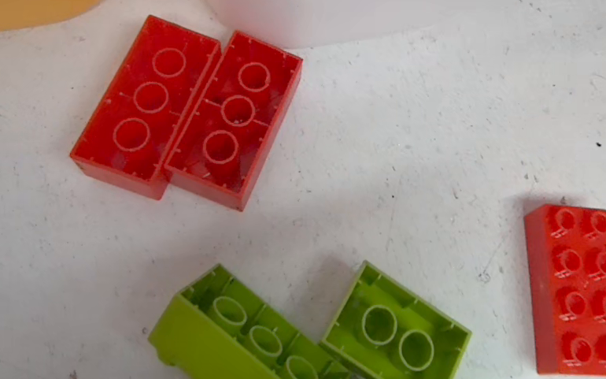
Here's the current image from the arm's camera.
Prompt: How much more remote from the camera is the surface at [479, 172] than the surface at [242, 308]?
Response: About 4.1cm

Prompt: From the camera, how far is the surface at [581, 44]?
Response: About 26.8cm

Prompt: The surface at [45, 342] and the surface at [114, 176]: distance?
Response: About 6.0cm

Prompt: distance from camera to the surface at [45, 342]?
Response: About 21.3cm

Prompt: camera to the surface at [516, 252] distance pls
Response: About 23.3cm

